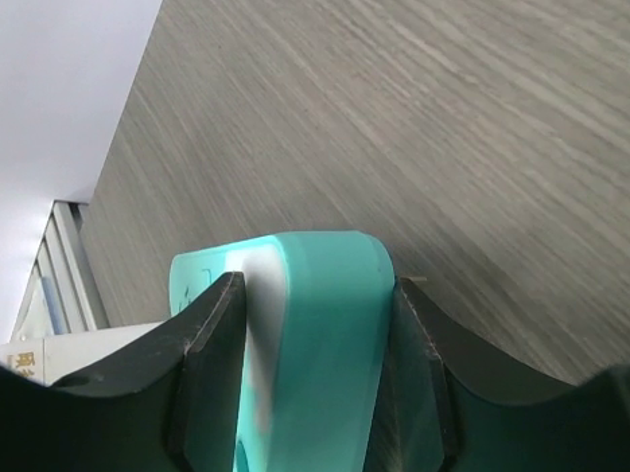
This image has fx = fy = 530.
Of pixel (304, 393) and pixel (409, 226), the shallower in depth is pixel (304, 393).
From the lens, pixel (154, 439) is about 6.9 cm away.
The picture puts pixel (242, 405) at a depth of 14.4 cm.
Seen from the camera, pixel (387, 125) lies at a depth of 18.3 cm.
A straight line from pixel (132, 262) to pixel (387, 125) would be 21.6 cm long.
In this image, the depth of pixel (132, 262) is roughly 33.7 cm.
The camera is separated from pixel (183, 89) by 29.7 cm.
